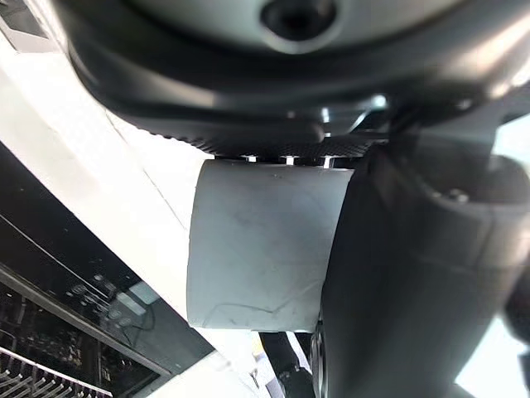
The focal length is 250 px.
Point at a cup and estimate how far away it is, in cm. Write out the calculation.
Location: (257, 243)
Opposite edges: (262, 331), (272, 165)
Apparent size = √((272 - 262)² + (331 - 165)²) = 166 px
True size ≈ 5.2 cm
Distance from the camera = focal length × true size / apparent size = 250 × 5.2 / 166 = 7.8 cm
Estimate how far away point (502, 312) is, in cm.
3.7
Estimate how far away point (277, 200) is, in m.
0.074
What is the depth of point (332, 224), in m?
0.073
